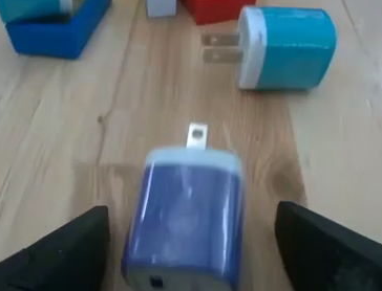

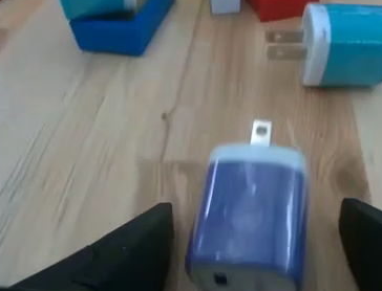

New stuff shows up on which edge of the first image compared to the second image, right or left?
right

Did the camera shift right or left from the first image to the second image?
left

